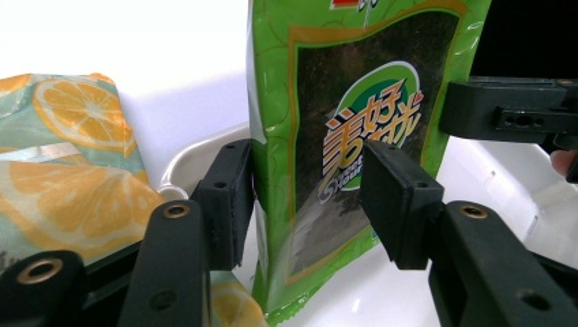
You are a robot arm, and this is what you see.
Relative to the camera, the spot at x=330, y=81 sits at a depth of 3.3 in.
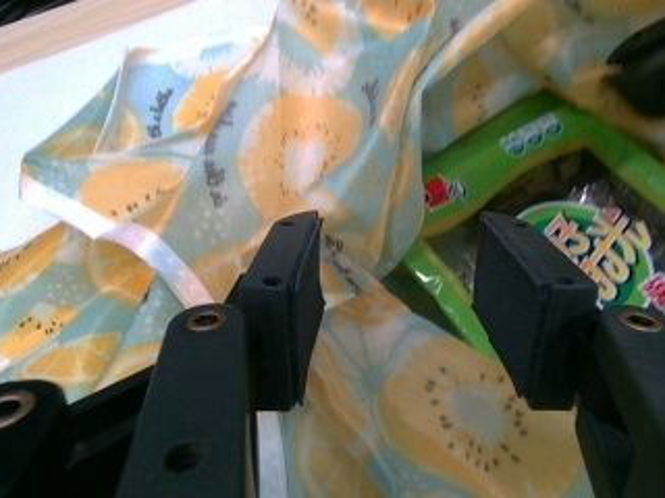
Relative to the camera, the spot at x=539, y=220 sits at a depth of 6.2 in.
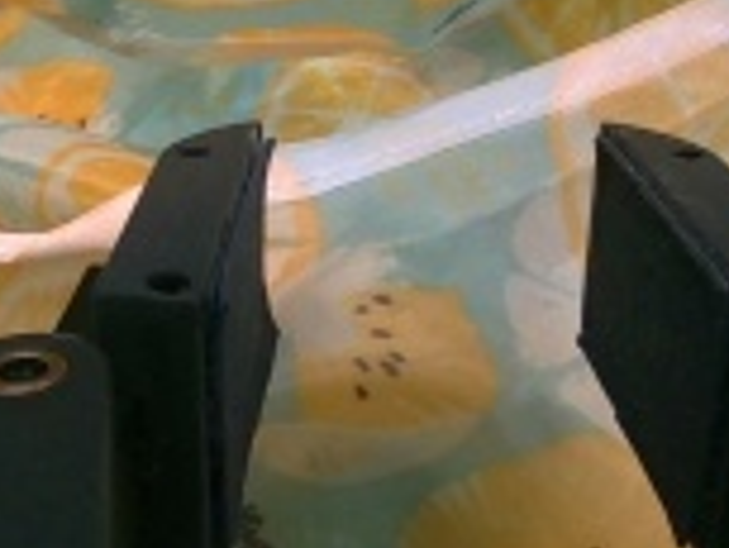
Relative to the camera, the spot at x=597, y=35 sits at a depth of 6.6 in.
